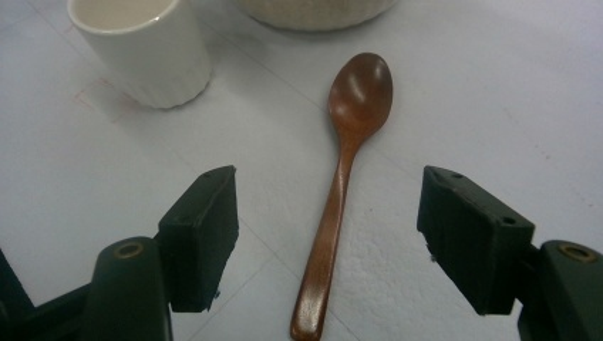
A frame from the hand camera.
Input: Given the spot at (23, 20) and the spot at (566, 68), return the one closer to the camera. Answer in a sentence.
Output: The closer one is the spot at (566, 68).
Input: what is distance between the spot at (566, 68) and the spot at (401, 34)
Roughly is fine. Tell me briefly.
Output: 12 cm or so.
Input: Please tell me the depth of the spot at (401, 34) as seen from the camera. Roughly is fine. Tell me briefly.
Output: Looks like 25 cm.
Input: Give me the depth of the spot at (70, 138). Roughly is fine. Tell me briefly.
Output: Roughly 21 cm from the viewpoint.
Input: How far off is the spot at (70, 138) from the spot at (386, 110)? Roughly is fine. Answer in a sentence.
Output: I'd say 21 cm.
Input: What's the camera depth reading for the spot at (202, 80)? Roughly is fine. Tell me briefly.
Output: 21 cm from the camera.
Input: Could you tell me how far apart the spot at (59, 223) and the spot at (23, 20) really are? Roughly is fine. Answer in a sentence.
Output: It's about 20 cm.
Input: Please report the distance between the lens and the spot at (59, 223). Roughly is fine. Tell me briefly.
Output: Roughly 18 cm from the viewpoint.
